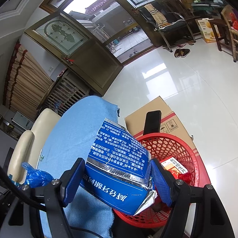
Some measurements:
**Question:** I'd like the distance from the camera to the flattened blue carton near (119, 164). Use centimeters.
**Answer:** About 9.7 cm.

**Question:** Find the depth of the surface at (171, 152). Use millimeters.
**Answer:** About 286 mm.

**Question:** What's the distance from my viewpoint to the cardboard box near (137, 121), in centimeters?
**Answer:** About 52.8 cm.

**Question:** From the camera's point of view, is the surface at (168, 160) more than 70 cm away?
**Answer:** No.

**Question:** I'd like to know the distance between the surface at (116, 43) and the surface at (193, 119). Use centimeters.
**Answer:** About 252.5 cm.

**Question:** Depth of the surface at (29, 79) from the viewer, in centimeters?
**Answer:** About 232.7 cm.

